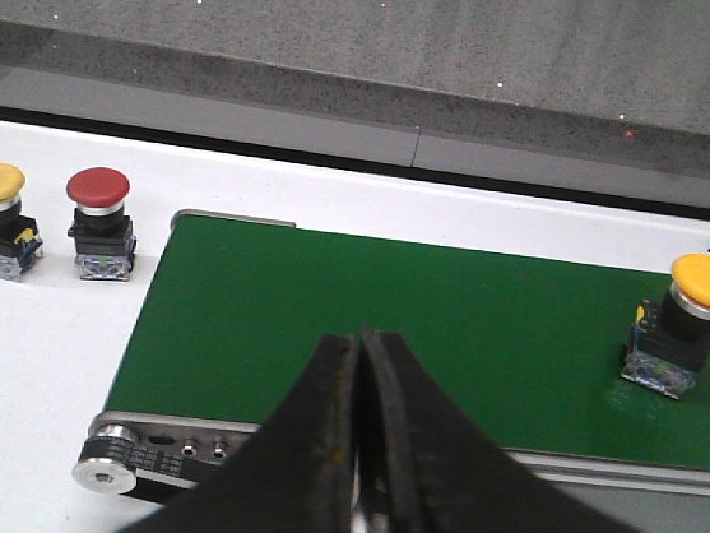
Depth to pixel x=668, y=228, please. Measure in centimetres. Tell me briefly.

60.0 cm or so.

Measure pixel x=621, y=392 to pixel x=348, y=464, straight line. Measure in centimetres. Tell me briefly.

I'd say 31.2 cm.

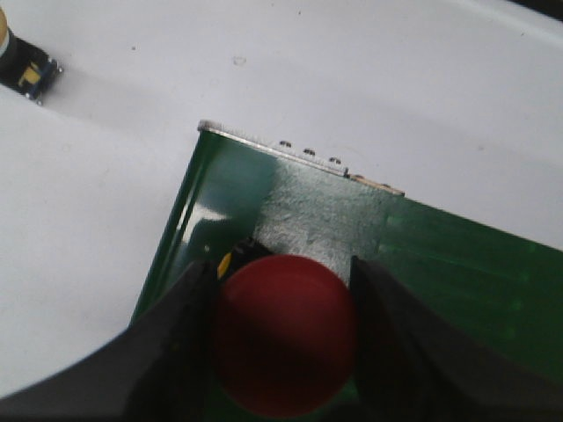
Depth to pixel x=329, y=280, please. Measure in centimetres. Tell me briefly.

11.2 cm or so.

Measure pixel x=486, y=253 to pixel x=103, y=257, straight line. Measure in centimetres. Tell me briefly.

I'd say 22.4 cm.

